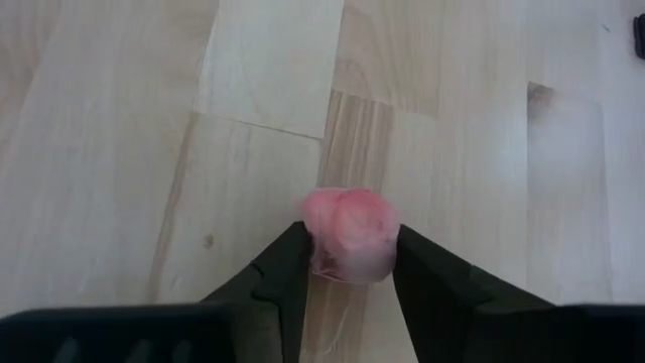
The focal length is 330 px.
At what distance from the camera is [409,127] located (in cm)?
13.2

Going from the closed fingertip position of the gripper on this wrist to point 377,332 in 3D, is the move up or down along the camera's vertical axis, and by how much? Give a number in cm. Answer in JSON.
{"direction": "down", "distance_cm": 3.2}

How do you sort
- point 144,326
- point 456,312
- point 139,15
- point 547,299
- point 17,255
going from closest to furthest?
point 144,326
point 456,312
point 17,255
point 139,15
point 547,299

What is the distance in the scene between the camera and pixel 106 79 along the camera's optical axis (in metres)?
0.106

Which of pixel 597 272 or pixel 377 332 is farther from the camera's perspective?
pixel 597 272

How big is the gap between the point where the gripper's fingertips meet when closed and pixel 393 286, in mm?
24

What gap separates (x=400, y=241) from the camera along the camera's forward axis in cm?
9.5

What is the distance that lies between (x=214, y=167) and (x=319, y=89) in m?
0.049

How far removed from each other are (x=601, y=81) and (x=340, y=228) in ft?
0.556

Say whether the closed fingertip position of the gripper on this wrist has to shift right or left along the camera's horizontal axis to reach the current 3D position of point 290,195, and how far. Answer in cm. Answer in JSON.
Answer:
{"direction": "left", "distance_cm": 2.2}

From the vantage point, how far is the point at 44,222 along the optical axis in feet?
0.309

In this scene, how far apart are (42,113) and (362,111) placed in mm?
106

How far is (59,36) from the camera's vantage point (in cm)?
10.5

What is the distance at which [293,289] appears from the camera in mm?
72

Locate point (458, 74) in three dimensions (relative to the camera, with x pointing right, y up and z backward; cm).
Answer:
(5.9, 4.9, -14.4)

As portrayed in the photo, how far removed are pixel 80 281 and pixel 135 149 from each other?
42 millimetres

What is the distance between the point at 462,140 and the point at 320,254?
0.081 metres

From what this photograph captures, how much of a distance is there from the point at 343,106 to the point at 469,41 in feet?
0.241

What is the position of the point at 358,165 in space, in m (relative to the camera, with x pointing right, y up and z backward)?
(0.013, 0.007, -0.123)

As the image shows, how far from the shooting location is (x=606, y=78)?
0.169m

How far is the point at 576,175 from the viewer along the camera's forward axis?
0.494ft

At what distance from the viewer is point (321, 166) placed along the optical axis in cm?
11.9

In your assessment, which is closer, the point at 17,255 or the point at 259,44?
the point at 17,255

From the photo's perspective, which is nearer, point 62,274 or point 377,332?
point 62,274

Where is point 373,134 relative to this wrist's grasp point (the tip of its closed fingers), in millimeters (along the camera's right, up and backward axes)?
(9, 39, -18)

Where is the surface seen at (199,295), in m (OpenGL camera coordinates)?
(-0.039, -0.035, -0.101)

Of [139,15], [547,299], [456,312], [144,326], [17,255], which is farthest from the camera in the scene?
[547,299]
